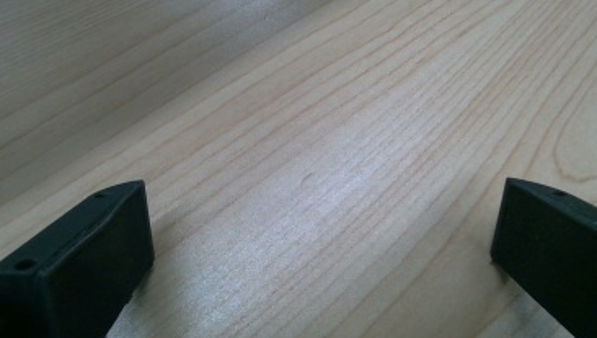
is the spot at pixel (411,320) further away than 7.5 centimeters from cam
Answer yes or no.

Yes.

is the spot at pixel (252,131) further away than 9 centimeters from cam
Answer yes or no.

Yes.

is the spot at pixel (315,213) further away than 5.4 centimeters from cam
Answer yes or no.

Yes.

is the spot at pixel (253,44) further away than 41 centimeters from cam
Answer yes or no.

No.

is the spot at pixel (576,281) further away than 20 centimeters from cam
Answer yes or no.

No.

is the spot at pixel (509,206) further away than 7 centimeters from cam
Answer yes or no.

Yes.

